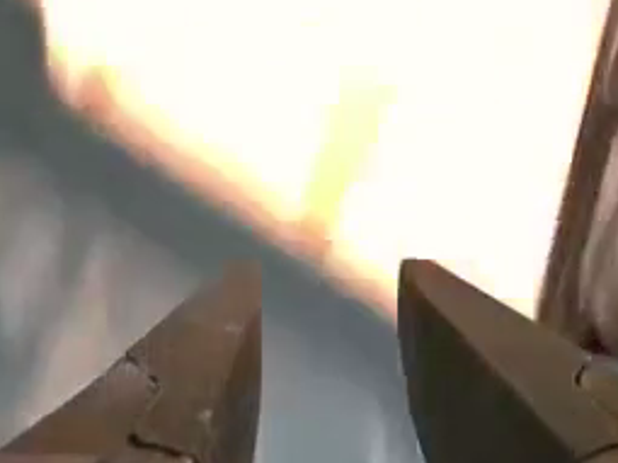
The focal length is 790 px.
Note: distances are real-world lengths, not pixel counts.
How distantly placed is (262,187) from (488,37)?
0.14 m

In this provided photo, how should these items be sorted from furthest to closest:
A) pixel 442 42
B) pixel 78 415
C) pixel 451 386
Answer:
pixel 442 42
pixel 451 386
pixel 78 415

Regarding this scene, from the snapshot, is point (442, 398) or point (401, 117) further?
point (401, 117)

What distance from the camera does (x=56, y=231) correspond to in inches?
10.07

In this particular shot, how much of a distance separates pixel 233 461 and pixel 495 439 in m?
0.03

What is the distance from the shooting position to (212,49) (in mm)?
288

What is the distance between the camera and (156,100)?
0.904 ft

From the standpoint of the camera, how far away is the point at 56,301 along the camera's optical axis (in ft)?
0.84

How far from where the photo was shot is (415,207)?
0.34m

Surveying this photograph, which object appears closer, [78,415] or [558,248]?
[78,415]

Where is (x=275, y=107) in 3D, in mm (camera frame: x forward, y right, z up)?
(302, -14, 48)

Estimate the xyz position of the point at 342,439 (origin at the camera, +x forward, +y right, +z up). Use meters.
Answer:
(0.315, 0.013, -0.080)

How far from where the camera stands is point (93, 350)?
26.2 centimetres

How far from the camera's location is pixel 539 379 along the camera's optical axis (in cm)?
7.3

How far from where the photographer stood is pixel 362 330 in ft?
1.05

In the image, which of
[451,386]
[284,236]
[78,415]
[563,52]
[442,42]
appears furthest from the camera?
[563,52]

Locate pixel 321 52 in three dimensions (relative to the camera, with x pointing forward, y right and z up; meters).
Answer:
(0.314, 0.005, 0.073)

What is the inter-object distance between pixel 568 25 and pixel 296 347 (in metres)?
0.22

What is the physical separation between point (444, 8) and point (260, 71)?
103 millimetres

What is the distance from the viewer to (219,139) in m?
0.29

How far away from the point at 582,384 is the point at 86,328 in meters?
0.21

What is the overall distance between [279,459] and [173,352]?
0.23 m

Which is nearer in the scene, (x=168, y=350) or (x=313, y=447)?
(x=168, y=350)
